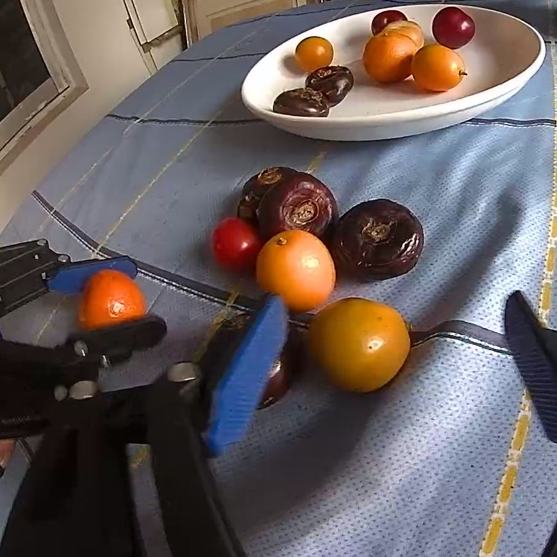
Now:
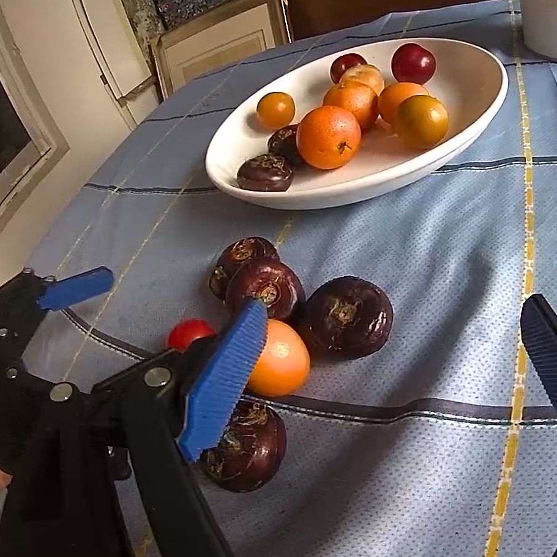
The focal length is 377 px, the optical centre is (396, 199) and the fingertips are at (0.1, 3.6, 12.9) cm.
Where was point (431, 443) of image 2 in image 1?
[455, 366]
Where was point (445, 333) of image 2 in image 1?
[473, 264]
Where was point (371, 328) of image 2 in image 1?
[404, 248]
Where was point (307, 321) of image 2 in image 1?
[339, 237]
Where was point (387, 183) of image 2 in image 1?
[424, 121]
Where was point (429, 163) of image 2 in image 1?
[467, 108]
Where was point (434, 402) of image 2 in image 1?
[461, 325]
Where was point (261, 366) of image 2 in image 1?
[287, 277]
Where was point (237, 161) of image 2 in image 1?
[274, 92]
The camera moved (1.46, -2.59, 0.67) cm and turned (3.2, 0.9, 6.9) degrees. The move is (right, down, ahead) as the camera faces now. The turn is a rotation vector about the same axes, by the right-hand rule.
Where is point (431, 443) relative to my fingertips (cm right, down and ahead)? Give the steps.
In image 1: (455, 366)
Lens distortion: too large to triangulate
Depth by eye ≈ 12.4 cm
Right of the camera ≈ 1.4 cm
Down from the camera ≈ 9.5 cm
Offset = (right, down, depth) − fingertips = (1.4, 9.5, 12.4) − (0.1, 3.6, 12.9) = (1.3, 5.9, -0.5) cm
Between the fingers? no
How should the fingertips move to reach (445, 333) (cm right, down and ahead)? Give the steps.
In image 1: (473, 264)
Lens distortion: too large to triangulate
Depth by eye ≈ 16.2 cm
Right of the camera ≈ 2.3 cm
Down from the camera ≈ 6.1 cm
Offset = (right, down, depth) − fingertips = (2.3, 6.1, 16.2) − (0.1, 3.6, 12.9) = (2.2, 2.5, 3.3) cm
Between the fingers? no
